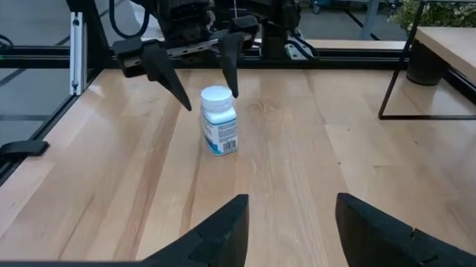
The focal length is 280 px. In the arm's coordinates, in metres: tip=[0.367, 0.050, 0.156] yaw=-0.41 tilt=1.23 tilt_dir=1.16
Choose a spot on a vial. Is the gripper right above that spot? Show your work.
Vial: pixel (218, 115)
Going straight down, the gripper lands: below the image
Offset right in the image ≈ -0.071 m
Offset up in the image ≈ 0.235 m
Image right, in the arm's axes = (cos(yaw), sin(yaw)) = (cos(-0.41), sin(-0.41)) = (0.917, -0.399)
Image up, in the arm's axes = (-sin(yaw), cos(yaw)) = (0.399, 0.917)
Move = offset right · image right + offset up · image up = -0.071 · (0.917, -0.399) + 0.235 · (0.399, 0.917) = (0.029, 0.244) m
Goal = tip + move = (0.367, 0.050) + (0.029, 0.244) = (0.396, 0.294) m
Distance to move = √(0.029² + 0.244²) = 0.246 m
Lined up (within 0.02 m)? 0.246 ≥ 0.02, so no
